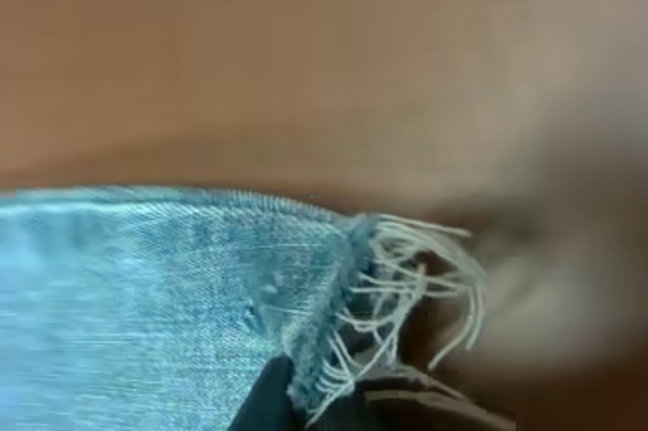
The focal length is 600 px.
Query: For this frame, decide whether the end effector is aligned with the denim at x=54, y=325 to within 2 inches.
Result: no
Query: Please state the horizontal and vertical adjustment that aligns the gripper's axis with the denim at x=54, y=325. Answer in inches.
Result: 2.4 to the left; 0.8 down
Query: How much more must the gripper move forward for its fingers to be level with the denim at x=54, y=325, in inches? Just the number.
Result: 1.6
